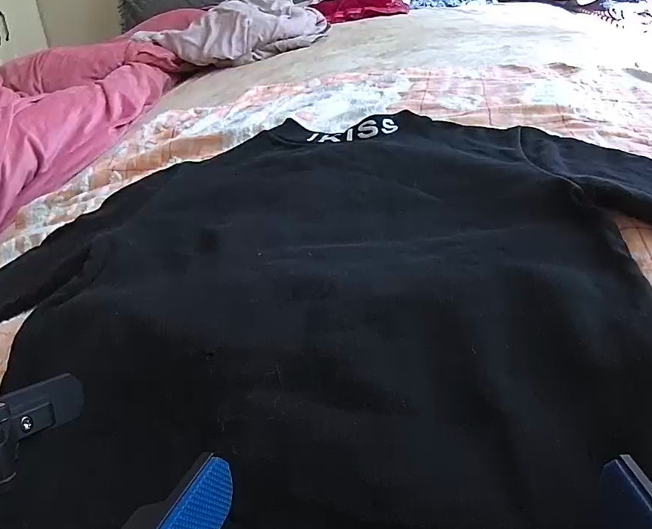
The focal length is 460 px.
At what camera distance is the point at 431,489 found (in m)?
0.162

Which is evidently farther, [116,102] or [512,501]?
[116,102]

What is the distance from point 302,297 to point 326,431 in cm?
8.5

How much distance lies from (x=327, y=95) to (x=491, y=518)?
62.2 cm

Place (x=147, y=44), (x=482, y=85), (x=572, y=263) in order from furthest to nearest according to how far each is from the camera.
(x=147, y=44), (x=482, y=85), (x=572, y=263)

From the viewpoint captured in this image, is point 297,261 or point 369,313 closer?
point 369,313

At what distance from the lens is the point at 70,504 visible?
7.92 inches

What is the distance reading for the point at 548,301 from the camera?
214 mm

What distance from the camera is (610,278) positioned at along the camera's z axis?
8.56 inches

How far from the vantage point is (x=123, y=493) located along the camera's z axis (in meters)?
0.197

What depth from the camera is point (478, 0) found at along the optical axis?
1.613 metres

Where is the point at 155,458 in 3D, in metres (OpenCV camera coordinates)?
(-0.090, 0.092, 0.204)

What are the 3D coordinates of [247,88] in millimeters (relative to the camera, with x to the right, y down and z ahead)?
(-172, -361, 885)

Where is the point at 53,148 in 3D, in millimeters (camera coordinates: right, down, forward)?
(-518, -232, 728)

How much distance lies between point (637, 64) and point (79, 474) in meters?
0.927

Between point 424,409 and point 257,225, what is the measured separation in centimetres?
21.4

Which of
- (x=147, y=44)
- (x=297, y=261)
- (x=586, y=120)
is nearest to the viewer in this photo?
(x=297, y=261)

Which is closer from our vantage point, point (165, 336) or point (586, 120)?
point (165, 336)

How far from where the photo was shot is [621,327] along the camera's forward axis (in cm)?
18.8

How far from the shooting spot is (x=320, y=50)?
1.080m

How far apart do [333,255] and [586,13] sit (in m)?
1.683

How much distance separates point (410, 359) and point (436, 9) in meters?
1.749

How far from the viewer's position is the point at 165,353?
24.2 centimetres
